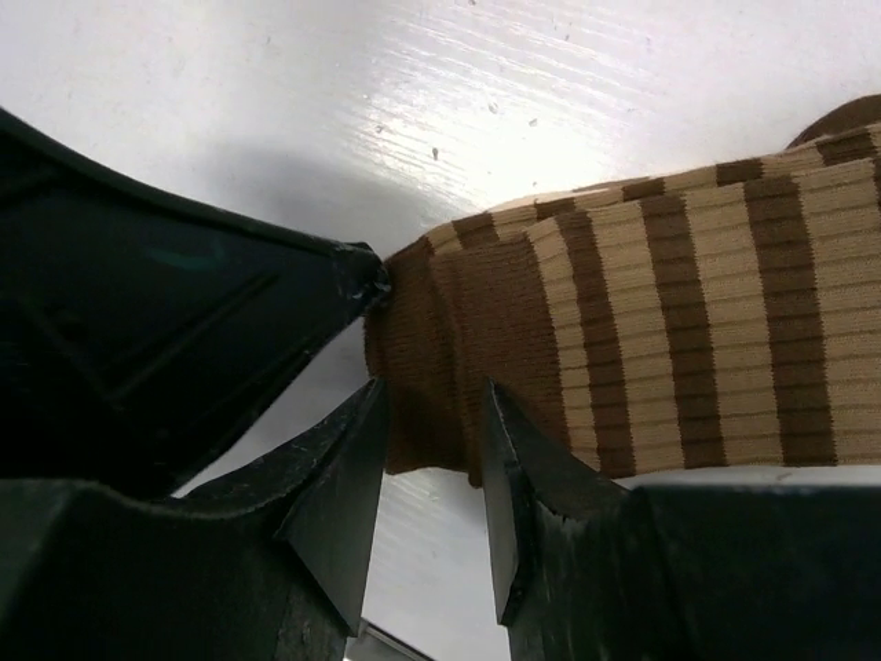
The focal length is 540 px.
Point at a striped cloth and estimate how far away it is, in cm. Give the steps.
Location: (683, 320)
Opposite edges: (620, 182), (637, 473)
Size in the image = sqrt((637 - 620)^2 + (473 - 182)^2) = 291 px
Real size ≈ 8.4 cm
Depth = focal length * real size / size in the image = 540 * 8.4 / 291 = 15.6 cm
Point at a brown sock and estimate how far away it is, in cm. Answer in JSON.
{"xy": [408, 340], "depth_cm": 16.8}
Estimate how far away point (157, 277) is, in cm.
11.4
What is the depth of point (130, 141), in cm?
21.7
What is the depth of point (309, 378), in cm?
20.1
